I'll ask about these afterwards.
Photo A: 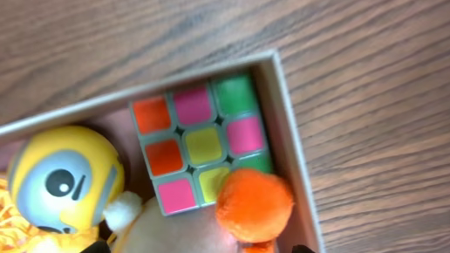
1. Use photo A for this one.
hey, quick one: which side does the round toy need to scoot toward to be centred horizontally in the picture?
right
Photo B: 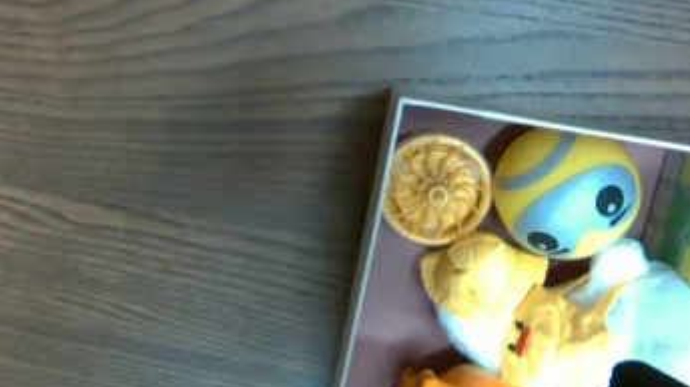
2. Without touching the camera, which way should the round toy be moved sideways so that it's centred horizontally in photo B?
left
